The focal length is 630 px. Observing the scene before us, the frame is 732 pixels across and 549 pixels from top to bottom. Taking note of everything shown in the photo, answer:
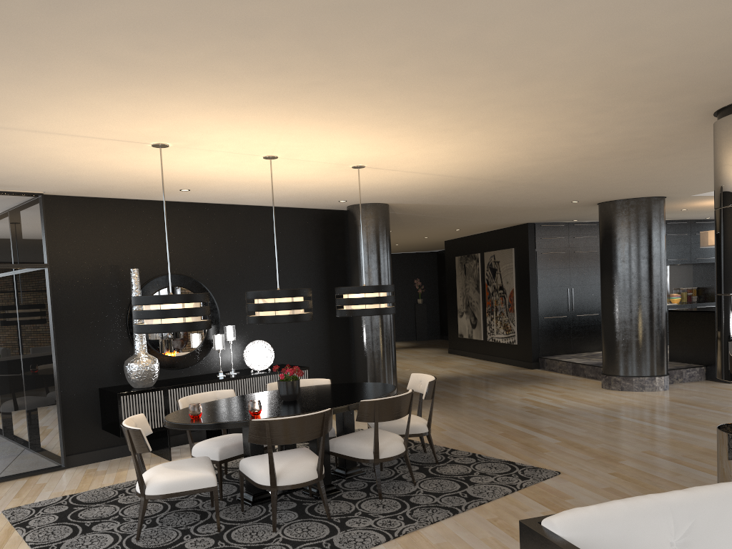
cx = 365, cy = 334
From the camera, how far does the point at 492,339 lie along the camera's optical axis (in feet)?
43.3

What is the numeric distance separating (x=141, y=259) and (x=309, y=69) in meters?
4.30

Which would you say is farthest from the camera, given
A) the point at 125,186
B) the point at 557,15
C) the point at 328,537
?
the point at 125,186

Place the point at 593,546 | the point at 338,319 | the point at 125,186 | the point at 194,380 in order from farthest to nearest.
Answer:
the point at 338,319, the point at 194,380, the point at 125,186, the point at 593,546

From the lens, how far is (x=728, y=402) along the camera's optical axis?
26.2ft

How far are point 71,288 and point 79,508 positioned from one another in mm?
2383

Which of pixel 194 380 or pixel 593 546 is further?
pixel 194 380

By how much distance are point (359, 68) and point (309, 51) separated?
0.34 metres

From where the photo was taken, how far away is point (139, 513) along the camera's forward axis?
4.68 m

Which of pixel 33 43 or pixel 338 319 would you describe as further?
pixel 338 319

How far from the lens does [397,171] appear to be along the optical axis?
5.91m

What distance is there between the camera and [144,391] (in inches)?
247

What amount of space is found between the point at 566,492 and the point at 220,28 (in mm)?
4014

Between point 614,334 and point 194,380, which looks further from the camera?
point 614,334

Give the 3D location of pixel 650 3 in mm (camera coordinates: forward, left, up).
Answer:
(2549, -1148, 1340)

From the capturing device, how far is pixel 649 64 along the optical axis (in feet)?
10.8

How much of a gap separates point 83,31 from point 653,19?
239 centimetres

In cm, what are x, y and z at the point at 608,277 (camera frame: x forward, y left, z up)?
(915, -352, 83)

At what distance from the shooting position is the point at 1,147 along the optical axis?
4.32 meters

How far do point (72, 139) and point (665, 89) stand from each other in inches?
148

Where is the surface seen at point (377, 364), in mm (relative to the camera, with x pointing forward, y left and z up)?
(8123, -152, -376)

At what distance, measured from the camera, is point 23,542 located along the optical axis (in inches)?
174

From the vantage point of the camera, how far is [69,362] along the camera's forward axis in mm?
6370
